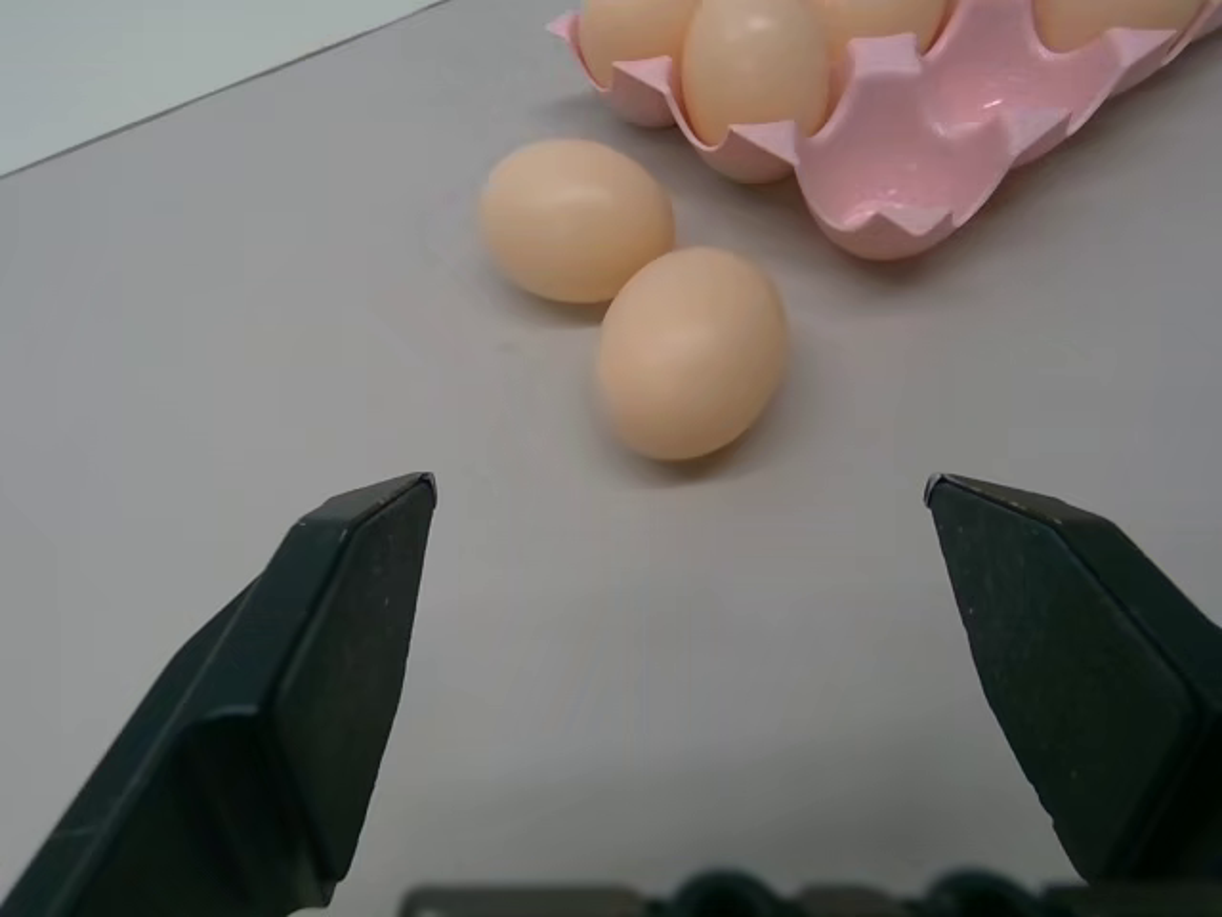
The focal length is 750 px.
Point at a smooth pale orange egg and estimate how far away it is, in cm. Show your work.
Location: (757, 67)
Opposite edges: (682, 72), (829, 72)
Apparent size = 829 - 682 = 147 px
Physical size ≈ 3.7 cm
Depth = focal length · physical size / apparent size = 750 · 3.7 / 147 = 18.9 cm
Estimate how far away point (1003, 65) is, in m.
0.205
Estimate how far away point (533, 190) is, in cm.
17.4
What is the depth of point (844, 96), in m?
0.191
